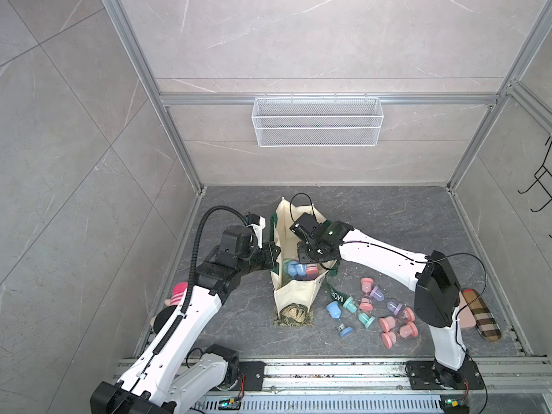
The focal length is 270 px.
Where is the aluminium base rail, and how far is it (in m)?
(416, 380), 0.741 m
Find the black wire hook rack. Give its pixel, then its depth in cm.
(543, 176), 77.8 cm
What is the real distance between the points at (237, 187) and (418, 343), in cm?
94.1
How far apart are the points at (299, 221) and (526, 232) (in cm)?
75.3
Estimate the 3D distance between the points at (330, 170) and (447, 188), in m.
0.565
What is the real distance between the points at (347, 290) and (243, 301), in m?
0.354
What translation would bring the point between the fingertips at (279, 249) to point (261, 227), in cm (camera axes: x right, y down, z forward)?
-4.0, -6.9, -7.7
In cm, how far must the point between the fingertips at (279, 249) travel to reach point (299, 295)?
14.3
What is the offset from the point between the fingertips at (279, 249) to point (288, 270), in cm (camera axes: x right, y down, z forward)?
1.3, 9.0, 11.9
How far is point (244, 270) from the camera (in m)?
0.618
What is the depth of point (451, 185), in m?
1.253
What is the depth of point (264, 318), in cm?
85.8
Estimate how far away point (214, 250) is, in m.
0.588
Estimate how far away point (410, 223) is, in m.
1.106
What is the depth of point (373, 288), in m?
0.884
